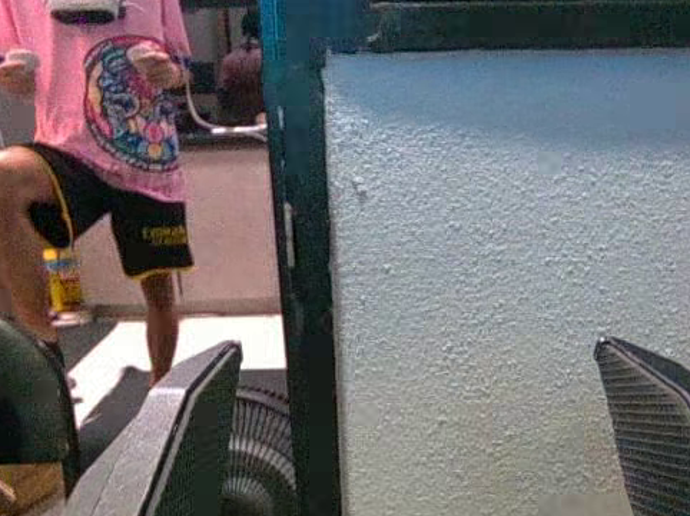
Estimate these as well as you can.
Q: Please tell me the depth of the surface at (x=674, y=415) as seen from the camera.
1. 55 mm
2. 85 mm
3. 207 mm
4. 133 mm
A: 2
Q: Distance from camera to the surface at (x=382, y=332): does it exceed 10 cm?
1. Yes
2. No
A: 1
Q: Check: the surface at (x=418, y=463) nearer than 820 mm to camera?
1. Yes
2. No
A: 1
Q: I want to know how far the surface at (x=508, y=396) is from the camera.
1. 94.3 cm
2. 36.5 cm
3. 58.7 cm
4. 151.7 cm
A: 2
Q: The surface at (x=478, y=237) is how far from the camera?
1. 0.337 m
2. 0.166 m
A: 1
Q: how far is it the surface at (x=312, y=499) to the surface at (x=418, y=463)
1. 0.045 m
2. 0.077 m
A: 2
